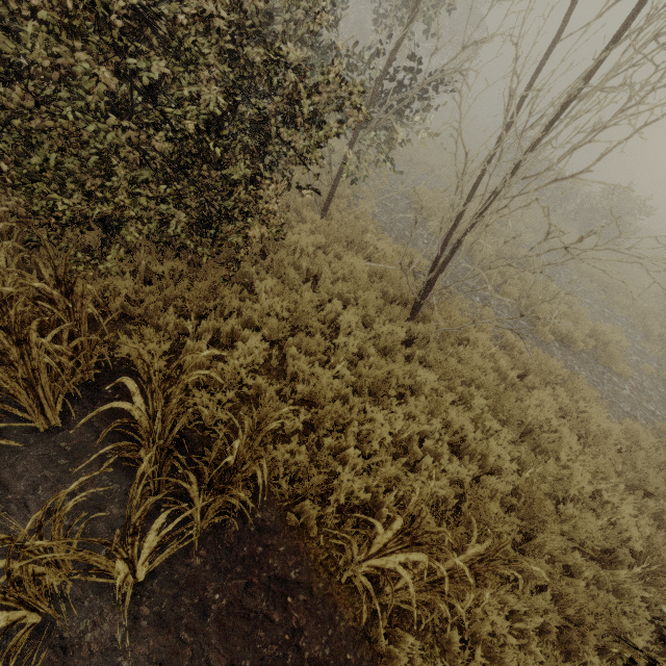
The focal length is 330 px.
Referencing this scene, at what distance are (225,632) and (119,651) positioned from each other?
31.5 inches

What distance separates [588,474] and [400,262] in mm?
4240

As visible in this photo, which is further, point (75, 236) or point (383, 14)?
point (383, 14)

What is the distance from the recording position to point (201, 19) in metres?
2.40

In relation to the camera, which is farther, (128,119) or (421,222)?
(421,222)

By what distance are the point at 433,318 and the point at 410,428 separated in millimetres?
3083

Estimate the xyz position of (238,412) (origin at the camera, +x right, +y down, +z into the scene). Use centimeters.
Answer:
(-123, 104, 435)

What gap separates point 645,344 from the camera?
12008 mm

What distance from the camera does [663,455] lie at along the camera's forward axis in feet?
20.9

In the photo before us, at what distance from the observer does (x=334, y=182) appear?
7828 mm

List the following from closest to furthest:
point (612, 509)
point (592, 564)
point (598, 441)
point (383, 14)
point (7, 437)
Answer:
point (7, 437), point (592, 564), point (612, 509), point (598, 441), point (383, 14)

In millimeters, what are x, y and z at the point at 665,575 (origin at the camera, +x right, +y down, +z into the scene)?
(4637, 3389, 4645)

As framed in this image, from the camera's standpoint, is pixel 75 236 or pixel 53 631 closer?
pixel 53 631

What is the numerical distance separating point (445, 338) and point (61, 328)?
6.52 meters

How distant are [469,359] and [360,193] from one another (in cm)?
797

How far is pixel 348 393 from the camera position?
4.95 meters

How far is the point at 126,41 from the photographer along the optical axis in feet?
8.71

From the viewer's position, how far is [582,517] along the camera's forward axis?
183 inches

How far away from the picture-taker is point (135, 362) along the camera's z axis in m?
3.94

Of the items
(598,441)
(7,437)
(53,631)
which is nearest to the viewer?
(53,631)

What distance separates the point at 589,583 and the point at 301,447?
13.8 ft

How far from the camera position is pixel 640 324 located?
1360 cm

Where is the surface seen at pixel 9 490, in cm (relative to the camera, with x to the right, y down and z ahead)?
(-294, 144, 303)
